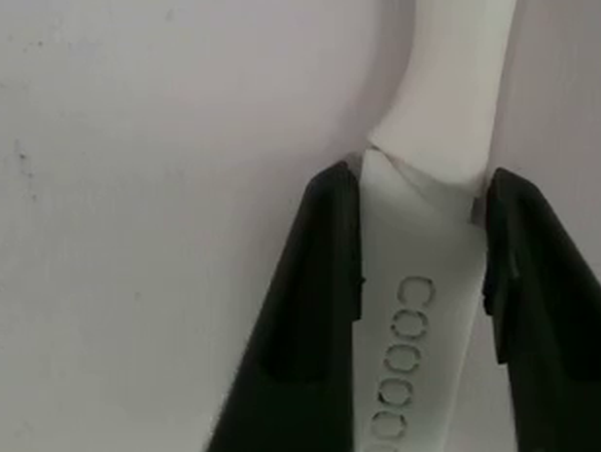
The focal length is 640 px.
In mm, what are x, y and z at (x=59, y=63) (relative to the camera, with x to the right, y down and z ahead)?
(-43, -29, 120)

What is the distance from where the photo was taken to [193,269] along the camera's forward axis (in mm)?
131

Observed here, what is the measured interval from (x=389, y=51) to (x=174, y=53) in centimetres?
3.9

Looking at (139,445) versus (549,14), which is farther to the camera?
(139,445)

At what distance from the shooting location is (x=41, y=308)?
0.135 m

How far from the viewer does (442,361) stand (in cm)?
12.7

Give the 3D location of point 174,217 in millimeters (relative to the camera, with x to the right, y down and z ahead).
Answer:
(-24, -2, 128)

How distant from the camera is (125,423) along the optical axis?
14.2 centimetres

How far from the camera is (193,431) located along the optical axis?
142mm

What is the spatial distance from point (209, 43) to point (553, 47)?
0.209 ft

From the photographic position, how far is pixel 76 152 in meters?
0.125

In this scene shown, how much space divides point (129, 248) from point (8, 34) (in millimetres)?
44

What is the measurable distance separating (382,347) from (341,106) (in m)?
0.048

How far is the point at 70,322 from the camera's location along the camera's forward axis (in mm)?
136

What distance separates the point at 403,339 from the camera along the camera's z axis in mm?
125

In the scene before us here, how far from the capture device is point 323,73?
0.387ft

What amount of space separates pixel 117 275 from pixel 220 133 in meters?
0.036

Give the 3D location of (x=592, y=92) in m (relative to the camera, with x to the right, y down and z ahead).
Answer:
(0.056, -0.025, 0.115)
